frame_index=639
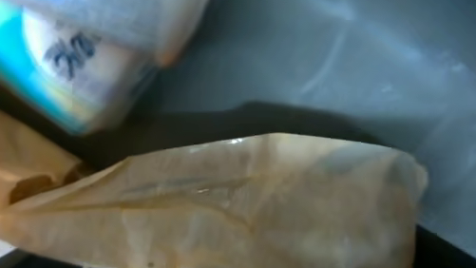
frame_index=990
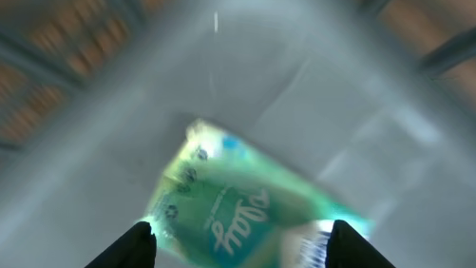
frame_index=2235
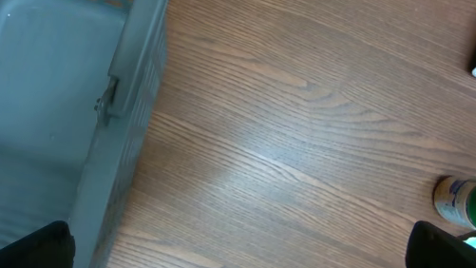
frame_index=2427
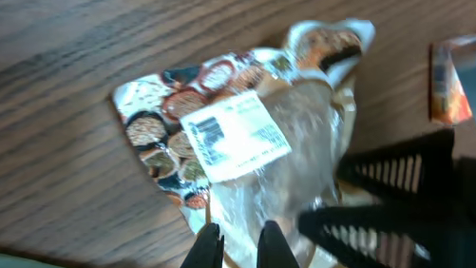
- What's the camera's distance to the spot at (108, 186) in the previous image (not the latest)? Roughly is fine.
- 16 cm
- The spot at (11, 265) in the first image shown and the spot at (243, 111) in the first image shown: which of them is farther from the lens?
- the spot at (243, 111) in the first image shown
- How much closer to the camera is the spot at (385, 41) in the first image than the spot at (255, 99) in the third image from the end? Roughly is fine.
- 5 cm
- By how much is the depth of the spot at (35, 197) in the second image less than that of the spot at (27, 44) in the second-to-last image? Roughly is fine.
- 26 cm
